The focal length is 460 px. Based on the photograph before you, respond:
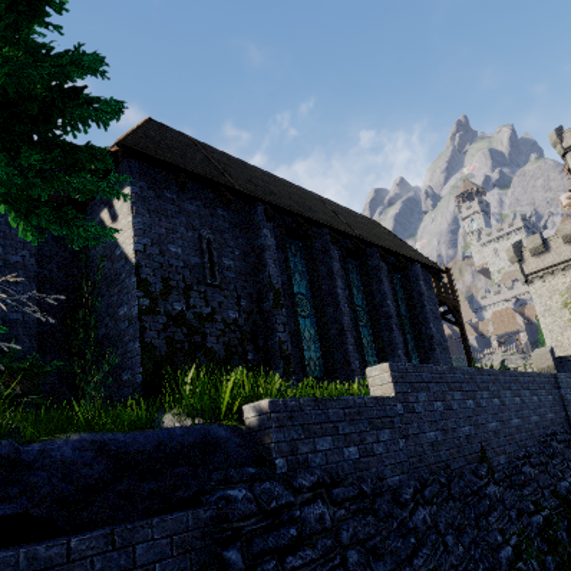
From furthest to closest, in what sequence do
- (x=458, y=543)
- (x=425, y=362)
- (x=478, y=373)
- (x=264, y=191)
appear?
(x=425, y=362), (x=264, y=191), (x=478, y=373), (x=458, y=543)

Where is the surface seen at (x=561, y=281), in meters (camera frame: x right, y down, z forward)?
(26.32, -0.21, 42.90)

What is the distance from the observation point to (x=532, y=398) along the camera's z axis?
12.7m

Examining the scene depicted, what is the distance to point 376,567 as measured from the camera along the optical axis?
5.68 m

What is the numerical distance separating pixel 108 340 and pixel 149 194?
3.69 meters

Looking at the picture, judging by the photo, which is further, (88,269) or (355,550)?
(88,269)

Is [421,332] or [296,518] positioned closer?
[296,518]

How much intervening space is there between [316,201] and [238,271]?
22.7 feet

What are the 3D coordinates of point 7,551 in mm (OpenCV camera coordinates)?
(-2153, 2072, 3455)

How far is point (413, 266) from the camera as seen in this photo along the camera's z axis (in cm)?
2000

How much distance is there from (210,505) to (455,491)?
5269mm

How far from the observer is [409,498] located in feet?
22.7

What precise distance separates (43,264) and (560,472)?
14.8 metres

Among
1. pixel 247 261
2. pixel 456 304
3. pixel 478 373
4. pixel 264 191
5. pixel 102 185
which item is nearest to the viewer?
pixel 102 185

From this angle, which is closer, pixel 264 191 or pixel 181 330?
pixel 181 330

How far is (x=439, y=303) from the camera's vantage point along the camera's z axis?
27860 mm

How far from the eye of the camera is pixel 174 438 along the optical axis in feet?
16.5

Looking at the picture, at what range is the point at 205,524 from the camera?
179 inches

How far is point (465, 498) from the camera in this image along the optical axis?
26.3ft

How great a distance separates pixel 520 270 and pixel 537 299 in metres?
3.30

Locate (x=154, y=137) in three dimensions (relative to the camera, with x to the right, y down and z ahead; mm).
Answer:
(-3568, -3972, 13216)

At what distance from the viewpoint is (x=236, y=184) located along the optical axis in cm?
1355

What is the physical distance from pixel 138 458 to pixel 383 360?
12.4 m
